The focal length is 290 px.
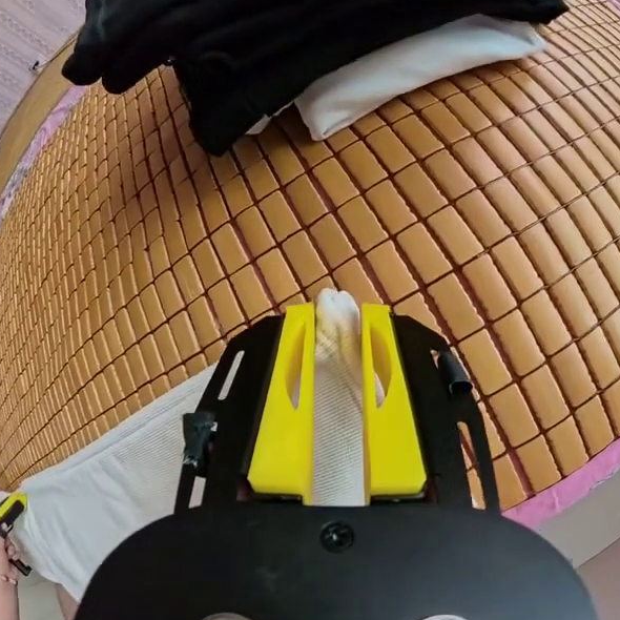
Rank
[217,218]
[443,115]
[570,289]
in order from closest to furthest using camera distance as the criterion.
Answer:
1. [570,289]
2. [443,115]
3. [217,218]

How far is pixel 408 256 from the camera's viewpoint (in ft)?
0.552

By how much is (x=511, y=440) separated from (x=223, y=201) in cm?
26.1

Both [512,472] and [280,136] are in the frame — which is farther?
[280,136]

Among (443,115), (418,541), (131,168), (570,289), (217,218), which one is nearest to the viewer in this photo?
(418,541)

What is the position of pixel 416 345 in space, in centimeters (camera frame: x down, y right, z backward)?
(1.1, 3.4, -9.1)

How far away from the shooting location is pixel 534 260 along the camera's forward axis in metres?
0.141

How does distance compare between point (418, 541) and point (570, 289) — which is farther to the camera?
point (570, 289)

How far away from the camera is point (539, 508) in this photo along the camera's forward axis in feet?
0.419

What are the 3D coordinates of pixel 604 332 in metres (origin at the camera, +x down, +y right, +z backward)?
(0.014, 0.178, -0.121)

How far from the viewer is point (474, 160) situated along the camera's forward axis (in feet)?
0.519

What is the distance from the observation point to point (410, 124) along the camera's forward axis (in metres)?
0.174

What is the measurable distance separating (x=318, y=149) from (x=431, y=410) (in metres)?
0.191

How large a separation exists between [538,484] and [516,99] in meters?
0.268

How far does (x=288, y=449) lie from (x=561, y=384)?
16.4 centimetres

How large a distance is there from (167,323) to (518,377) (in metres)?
0.256

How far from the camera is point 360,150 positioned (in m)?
0.184

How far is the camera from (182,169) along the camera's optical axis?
0.245 m

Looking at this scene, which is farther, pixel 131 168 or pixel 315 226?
pixel 131 168

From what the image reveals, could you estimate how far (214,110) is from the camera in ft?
0.491

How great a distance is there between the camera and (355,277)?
0.588 feet

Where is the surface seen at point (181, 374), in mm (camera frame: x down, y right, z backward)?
(50, -102, -219)

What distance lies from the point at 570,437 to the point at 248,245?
0.818 feet
